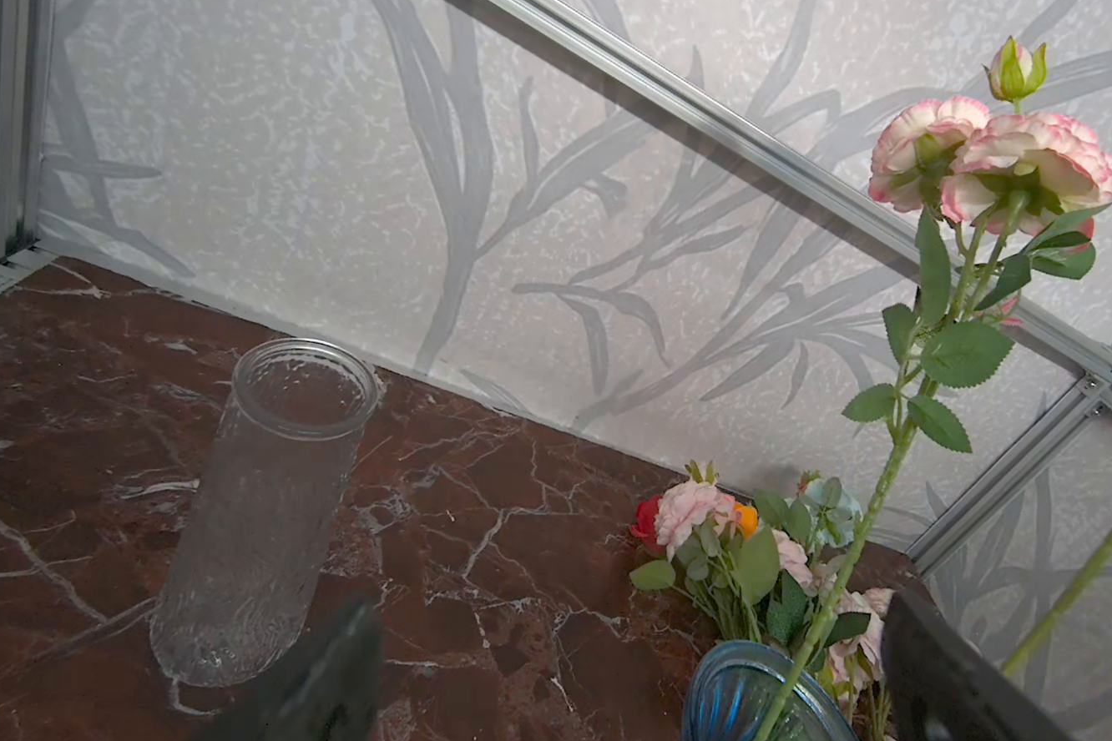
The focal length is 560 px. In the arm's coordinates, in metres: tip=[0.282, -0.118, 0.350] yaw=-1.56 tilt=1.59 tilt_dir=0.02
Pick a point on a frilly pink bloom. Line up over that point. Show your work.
Frilly pink bloom: pixel (1041, 143)
Where the gripper would land: below the picture
Error right in the picture ≈ 0.160 m
Error up in the picture ≈ 0.219 m
Picture right, in the arm's axes = (cos(yaw), sin(yaw)) = (cos(-1.56), sin(-1.56)) = (0.011, -1.000)
Picture up, in the arm's axes = (-sin(yaw), cos(yaw)) = (1.000, 0.011)
Move = error right * picture right + error up * picture up = 0.160 * (0.011, -1.000) + 0.219 * (1.000, 0.011) = (0.221, -0.158) m
Target = tip + move = (0.282, -0.118) + (0.221, -0.158) = (0.503, -0.276) m
Length of the move = sqrt(0.221^2 + (-0.158)^2) = 0.272 m
Lined up before the move (within 0.02 m)? 0.272 >= 0.02, so no
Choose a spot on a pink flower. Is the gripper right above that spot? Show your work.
Pink flower: pixel (929, 129)
Where the gripper would land: below the picture
Error right in the picture ≈ 0.144 m
Error up in the picture ≈ 0.287 m
Picture right, in the arm's axes = (cos(yaw), sin(yaw)) = (cos(-1.56), sin(-1.56)) = (0.011, -1.000)
Picture up, in the arm's axes = (-sin(yaw), cos(yaw)) = (1.000, 0.011)
Move = error right * picture right + error up * picture up = 0.144 * (0.011, -1.000) + 0.287 * (1.000, 0.011) = (0.289, -0.141) m
Target = tip + move = (0.282, -0.118) + (0.289, -0.141) = (0.571, -0.259) m
Length of the move = sqrt(0.289^2 + (-0.141)^2) = 0.322 m
Lined up (within 0.02 m)? 0.322 >= 0.02, so no
